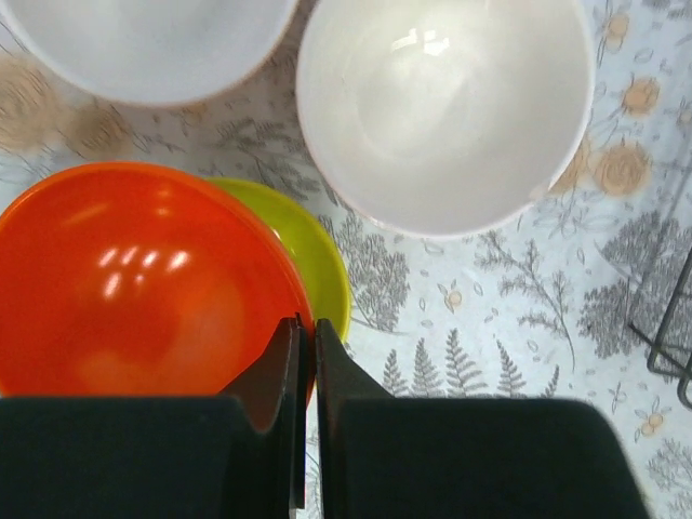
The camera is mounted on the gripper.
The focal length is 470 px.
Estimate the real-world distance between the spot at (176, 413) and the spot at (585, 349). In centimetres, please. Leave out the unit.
30.4
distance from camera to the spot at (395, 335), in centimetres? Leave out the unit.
27.1
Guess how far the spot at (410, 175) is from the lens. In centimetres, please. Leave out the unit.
24.5
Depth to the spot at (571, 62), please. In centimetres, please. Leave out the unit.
19.1
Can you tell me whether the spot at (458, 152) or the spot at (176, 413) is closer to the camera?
spot at (176, 413)
